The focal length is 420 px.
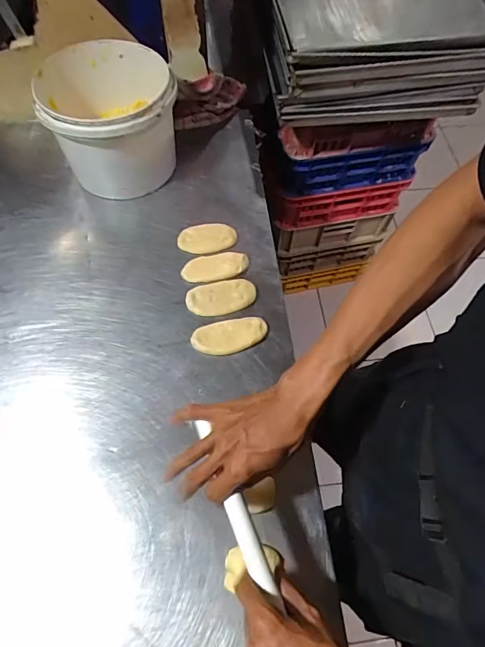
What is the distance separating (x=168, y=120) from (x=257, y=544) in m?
0.666

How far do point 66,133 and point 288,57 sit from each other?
43.0 cm

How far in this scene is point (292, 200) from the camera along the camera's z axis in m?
1.189

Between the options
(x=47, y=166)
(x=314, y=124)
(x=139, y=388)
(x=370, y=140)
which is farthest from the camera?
(x=370, y=140)

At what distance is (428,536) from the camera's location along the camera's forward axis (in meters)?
0.358

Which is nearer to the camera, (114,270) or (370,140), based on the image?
(114,270)

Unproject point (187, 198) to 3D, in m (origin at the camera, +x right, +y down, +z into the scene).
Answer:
(-0.101, -0.230, 0.771)

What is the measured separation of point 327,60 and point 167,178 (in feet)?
1.205

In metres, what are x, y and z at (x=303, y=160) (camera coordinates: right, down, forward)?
(0.153, -0.406, 1.047)

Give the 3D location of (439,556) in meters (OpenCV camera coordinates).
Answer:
(0.162, 0.192, 0.345)

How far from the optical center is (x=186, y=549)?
1.716 feet

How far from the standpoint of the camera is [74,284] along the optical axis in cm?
68.9

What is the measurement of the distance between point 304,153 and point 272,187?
0.120 metres

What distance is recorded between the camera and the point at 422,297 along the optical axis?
1.369 ft

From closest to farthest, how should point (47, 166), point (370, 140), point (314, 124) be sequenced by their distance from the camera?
point (47, 166)
point (314, 124)
point (370, 140)

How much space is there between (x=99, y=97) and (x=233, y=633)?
856 millimetres

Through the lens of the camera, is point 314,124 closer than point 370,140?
Yes

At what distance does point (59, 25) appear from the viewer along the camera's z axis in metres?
0.737

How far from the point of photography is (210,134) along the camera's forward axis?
0.865 metres

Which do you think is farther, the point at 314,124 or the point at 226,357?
the point at 314,124

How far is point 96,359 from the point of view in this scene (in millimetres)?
634

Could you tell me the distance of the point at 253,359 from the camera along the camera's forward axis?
0.633 metres

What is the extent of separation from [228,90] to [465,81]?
50.0cm
